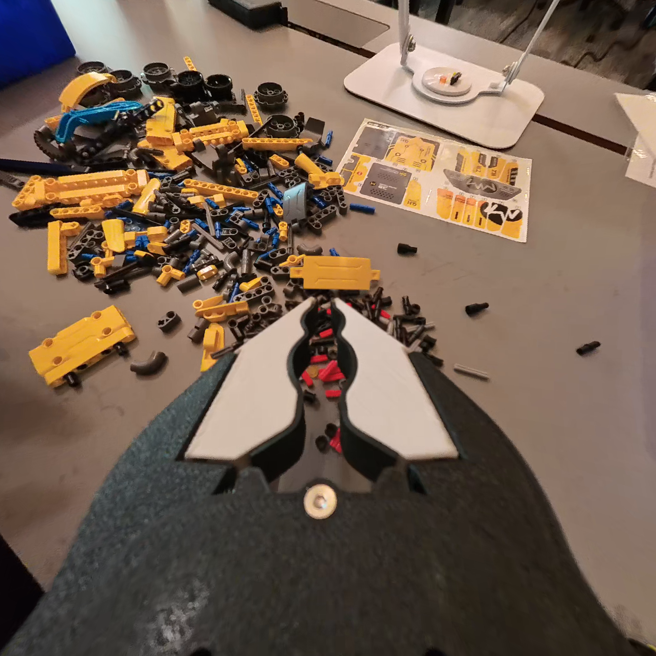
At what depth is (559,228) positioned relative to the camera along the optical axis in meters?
0.260

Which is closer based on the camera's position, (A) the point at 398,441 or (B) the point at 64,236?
(A) the point at 398,441

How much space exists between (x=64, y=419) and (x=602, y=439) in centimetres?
34.2

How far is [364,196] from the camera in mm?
269

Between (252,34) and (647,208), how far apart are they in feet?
1.800

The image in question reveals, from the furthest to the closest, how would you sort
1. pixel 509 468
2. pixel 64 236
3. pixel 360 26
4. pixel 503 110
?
1. pixel 360 26
2. pixel 503 110
3. pixel 64 236
4. pixel 509 468

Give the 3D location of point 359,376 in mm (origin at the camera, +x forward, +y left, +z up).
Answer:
(87, -10, -15)

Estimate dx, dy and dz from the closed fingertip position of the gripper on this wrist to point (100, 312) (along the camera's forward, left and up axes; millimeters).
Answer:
(43, 162, -4)

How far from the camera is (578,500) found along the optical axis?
16.3 centimetres

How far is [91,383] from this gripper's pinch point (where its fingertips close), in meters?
0.166

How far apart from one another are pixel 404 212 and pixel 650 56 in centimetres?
355.5

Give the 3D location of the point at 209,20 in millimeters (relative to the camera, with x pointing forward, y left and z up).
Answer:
(420, 180, 469)

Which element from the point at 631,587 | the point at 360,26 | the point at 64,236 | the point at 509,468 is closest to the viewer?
the point at 509,468

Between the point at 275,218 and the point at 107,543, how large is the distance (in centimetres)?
23.9

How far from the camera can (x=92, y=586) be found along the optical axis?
0.043m

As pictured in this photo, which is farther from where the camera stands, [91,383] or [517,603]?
[91,383]

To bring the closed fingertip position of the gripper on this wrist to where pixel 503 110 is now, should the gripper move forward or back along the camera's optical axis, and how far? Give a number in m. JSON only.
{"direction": "forward", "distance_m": 0.184}

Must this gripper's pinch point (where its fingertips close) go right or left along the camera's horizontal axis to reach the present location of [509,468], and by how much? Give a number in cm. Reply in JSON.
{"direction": "right", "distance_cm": 4.1}

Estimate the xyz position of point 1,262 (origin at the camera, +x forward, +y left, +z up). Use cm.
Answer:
(21.8, 25.8, 5.2)

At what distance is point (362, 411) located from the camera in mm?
75

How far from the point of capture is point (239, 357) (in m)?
0.094

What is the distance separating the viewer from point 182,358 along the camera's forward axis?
191 mm

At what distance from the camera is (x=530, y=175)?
292 millimetres

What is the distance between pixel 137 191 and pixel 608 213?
0.451 meters

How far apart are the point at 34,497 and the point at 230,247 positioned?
19.4 cm

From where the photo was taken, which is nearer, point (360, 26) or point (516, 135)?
point (516, 135)

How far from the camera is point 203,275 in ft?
0.707
